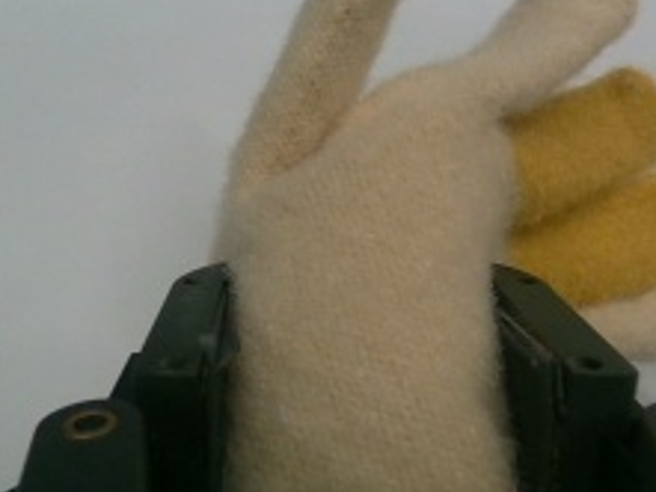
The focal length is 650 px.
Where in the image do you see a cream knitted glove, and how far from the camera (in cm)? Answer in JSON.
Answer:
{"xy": [369, 354], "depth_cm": 8.0}

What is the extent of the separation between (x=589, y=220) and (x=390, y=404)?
7.5 cm

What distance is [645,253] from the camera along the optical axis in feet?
0.440

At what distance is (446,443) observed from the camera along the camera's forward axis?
0.074 meters

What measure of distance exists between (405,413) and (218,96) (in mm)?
161

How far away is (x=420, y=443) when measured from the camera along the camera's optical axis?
0.243ft

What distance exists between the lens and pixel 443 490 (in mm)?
72

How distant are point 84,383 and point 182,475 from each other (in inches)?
4.21

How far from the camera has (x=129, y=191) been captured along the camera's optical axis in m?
0.196

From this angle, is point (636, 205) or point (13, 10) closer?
point (636, 205)

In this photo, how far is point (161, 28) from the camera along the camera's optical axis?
23.1cm

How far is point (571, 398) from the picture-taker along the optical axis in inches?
2.80

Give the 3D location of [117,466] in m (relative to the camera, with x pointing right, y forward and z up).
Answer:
(-0.020, 0.060, -0.021)

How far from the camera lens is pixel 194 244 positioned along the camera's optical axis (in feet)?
0.609

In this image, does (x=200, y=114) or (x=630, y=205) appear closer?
(x=630, y=205)

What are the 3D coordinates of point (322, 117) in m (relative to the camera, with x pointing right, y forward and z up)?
(-0.001, 0.101, 0.020)

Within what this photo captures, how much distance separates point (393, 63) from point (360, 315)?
153 millimetres
